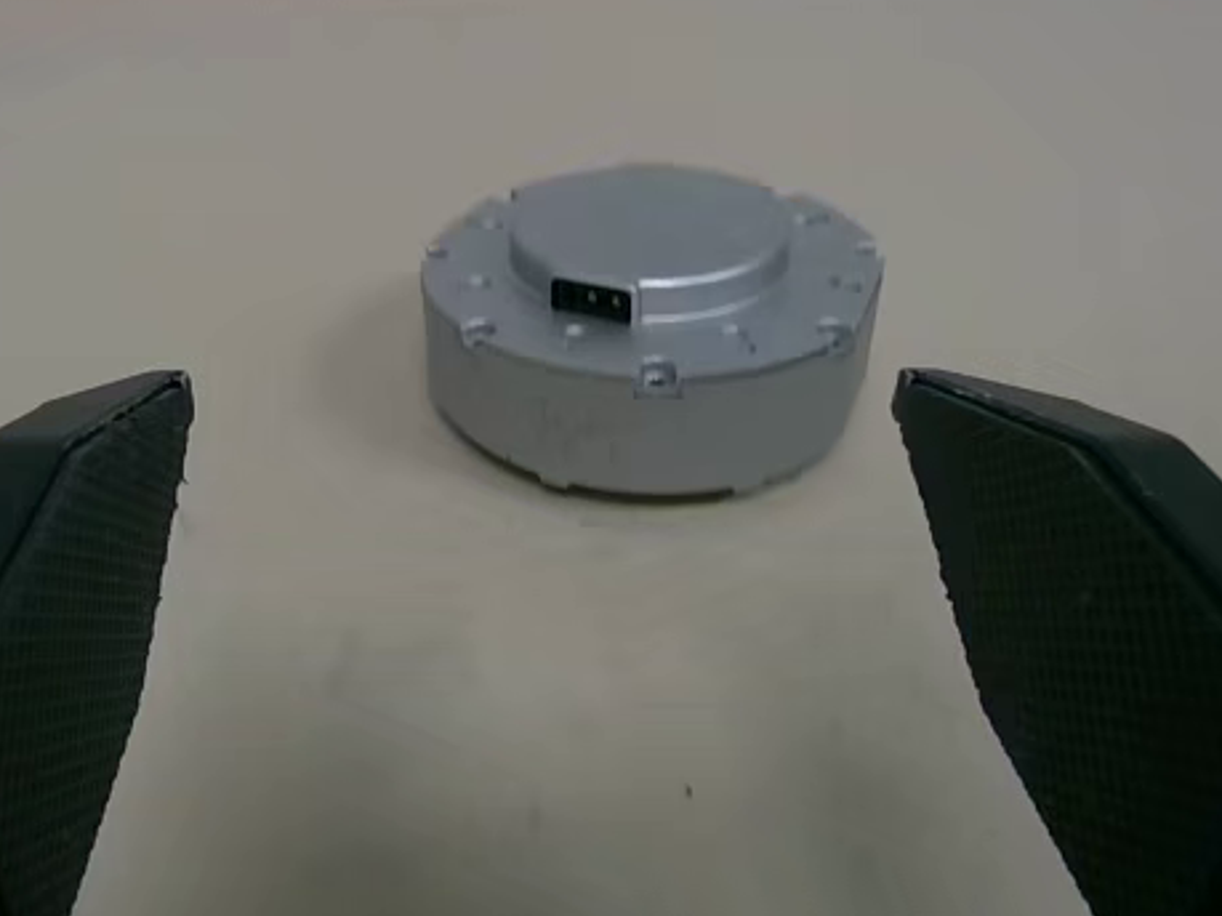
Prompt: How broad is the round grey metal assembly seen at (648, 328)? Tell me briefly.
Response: The width of the round grey metal assembly seen at (648, 328) is 7.5cm.

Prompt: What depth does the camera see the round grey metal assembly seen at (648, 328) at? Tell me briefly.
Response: The round grey metal assembly seen at (648, 328) is at a depth of 17.4cm.

